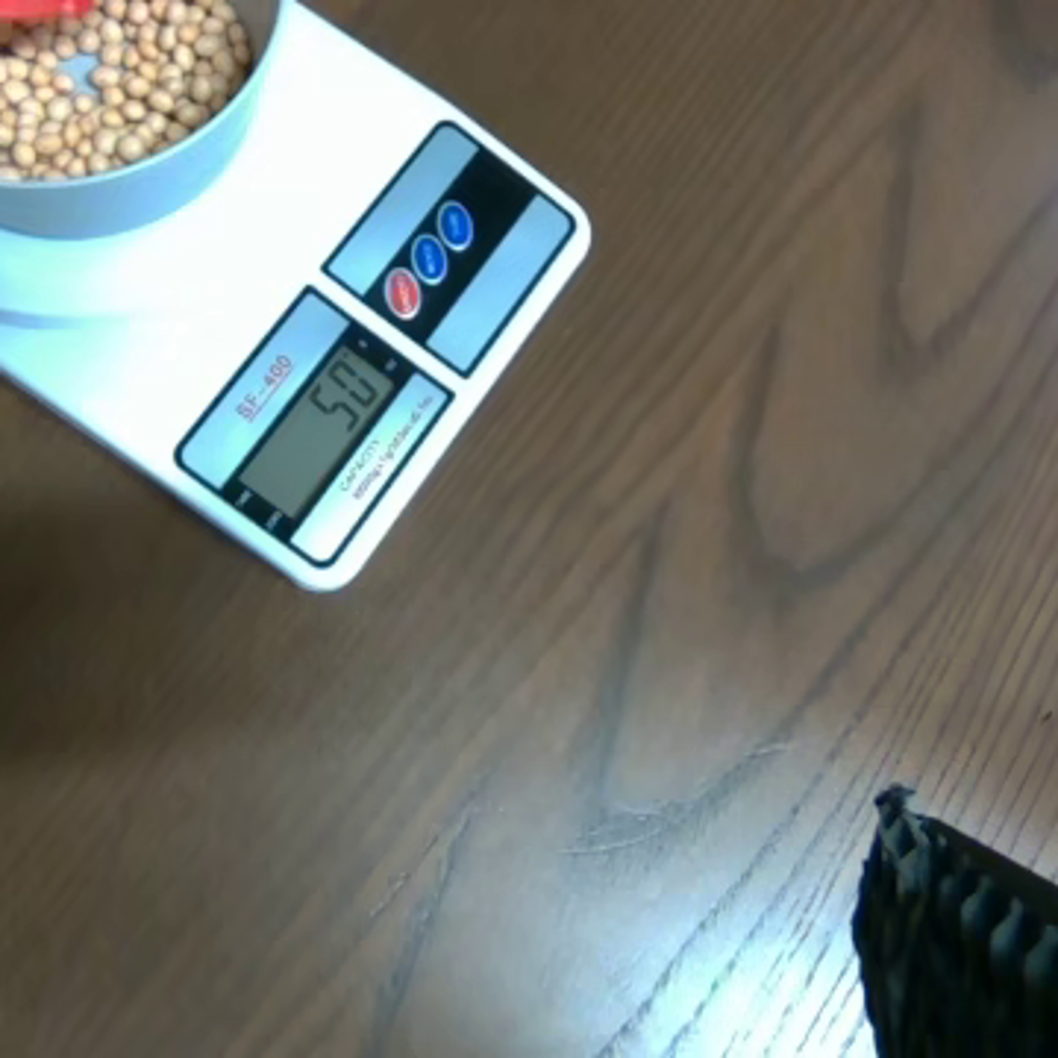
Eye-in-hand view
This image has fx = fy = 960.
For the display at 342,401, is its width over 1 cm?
yep

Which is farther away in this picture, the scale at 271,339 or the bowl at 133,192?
scale

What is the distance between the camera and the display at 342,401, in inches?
11.1

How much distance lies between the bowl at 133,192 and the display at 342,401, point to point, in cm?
8.1

